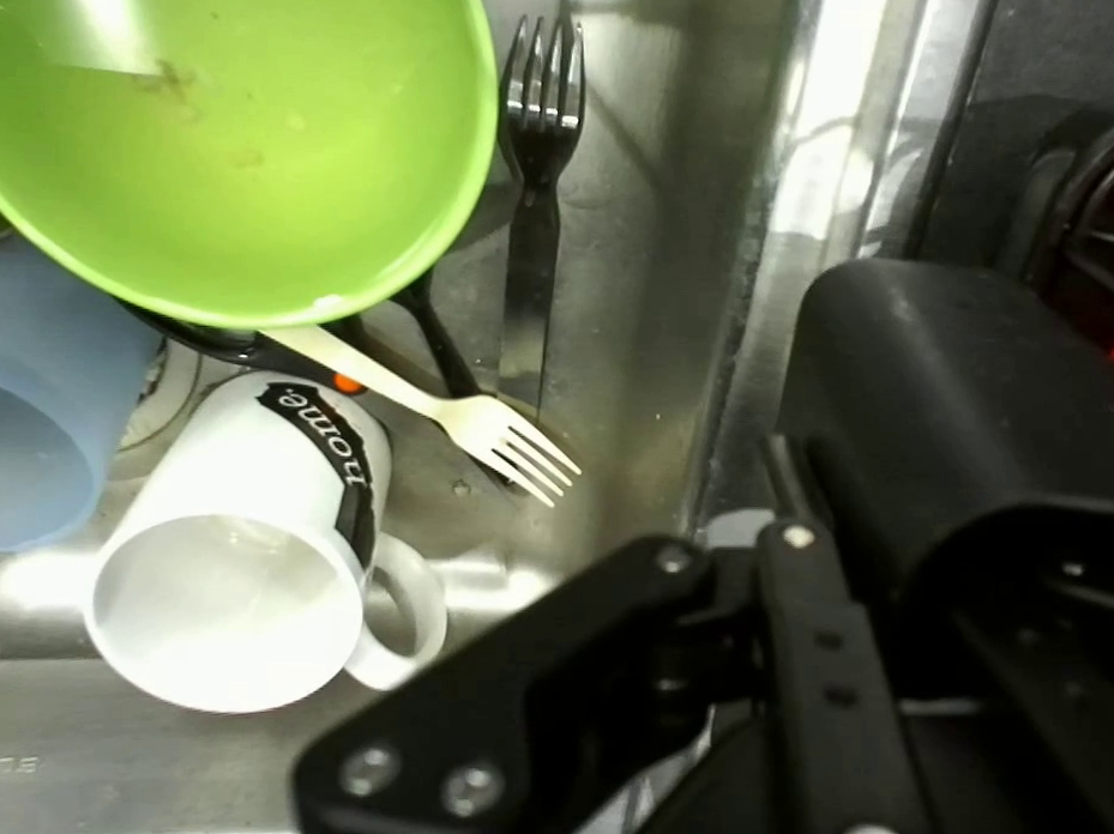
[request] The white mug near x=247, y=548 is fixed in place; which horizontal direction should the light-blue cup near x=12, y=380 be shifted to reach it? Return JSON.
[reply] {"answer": "right"}
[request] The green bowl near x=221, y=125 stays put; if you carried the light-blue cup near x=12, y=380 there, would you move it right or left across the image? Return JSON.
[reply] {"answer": "right"}
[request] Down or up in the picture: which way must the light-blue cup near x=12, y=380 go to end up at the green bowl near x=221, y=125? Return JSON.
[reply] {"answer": "up"}
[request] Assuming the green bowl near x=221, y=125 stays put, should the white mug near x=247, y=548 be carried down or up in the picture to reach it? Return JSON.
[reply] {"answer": "up"}
